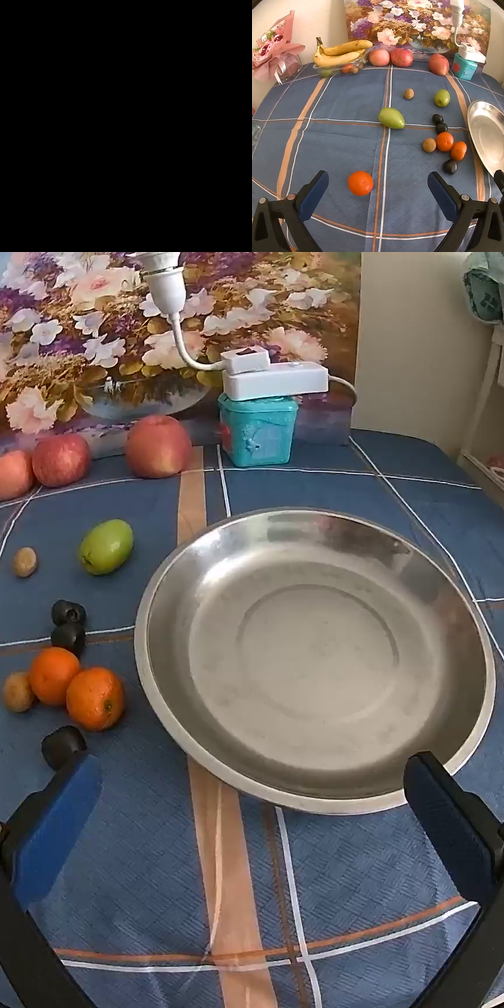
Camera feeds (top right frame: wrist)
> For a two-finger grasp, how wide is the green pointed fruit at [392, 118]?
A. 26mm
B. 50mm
B
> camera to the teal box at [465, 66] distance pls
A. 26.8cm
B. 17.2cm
A
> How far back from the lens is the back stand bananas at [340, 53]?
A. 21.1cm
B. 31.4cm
B
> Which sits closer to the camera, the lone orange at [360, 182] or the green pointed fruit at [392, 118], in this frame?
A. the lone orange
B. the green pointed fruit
A
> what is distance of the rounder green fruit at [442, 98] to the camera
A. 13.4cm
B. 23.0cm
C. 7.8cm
B
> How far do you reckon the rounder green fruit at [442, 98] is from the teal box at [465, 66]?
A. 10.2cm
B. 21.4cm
B
